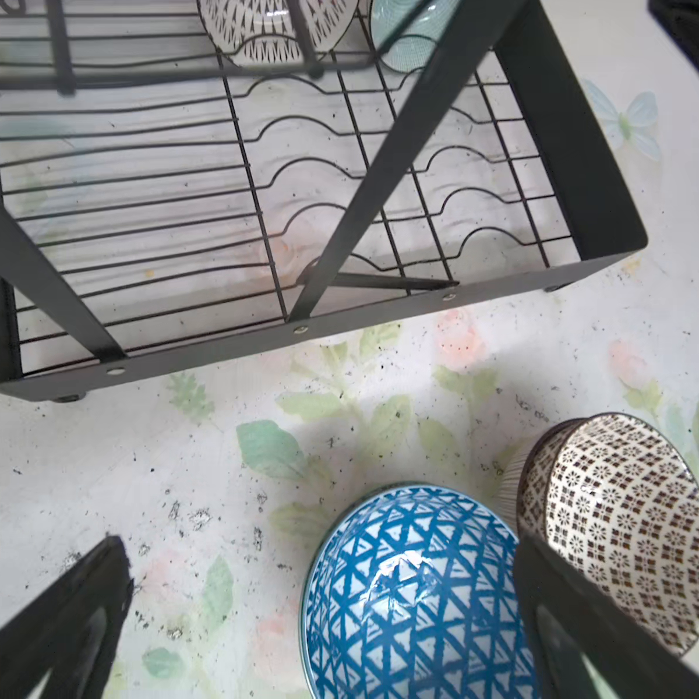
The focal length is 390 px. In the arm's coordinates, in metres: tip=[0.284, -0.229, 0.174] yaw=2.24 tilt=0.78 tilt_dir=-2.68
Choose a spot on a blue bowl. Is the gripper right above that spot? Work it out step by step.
Blue bowl: at (412, 627)
Where the gripper would land: (265, 503)
Error right in the picture ≈ 0.083 m
Error up in the picture ≈ -0.062 m
Picture right, in the arm's axes = (cos(yaw), sin(yaw)) = (cos(2.24), sin(2.24)) = (-0.620, 0.784)
Picture up, in the arm's axes = (-sin(yaw), cos(yaw)) = (-0.784, -0.620)
Move = error right × picture right + error up × picture up = 0.083 × (-0.620, 0.784) + (-0.062) × (-0.784, -0.620) = (-0.003, 0.104) m
New position = tip + move = (0.284, -0.229) + (-0.003, 0.104) = (0.281, -0.125) m
Length of the move = √((-0.003)² + 0.104²) = 0.104 m
Lined up (within 0.02 m)? 0.104 ≥ 0.02, so no
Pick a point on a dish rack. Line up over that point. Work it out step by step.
Dish rack: at (187, 209)
Where the gripper would land: (265, 503)
Error right in the picture ≈ -0.062 m
Error up in the picture ≈ 0.181 m
Picture right, in the arm's axes = (cos(yaw), sin(yaw)) = (cos(2.24), sin(2.24)) = (-0.620, 0.784)
Picture up, in the arm's axes = (-sin(yaw), cos(yaw)) = (-0.784, -0.620)
Move = error right × picture right + error up × picture up = -0.062 × (-0.620, 0.784) + 0.181 × (-0.784, -0.620) = (-0.103, -0.161) m
New position = tip + move = (0.284, -0.229) + (-0.103, -0.161) = (0.181, -0.390) m
Length of the move = √((-0.103)² + (-0.161)²) = 0.191 m
Lined up before moving (within 0.02 m)? 0.191 ≥ 0.02, so no
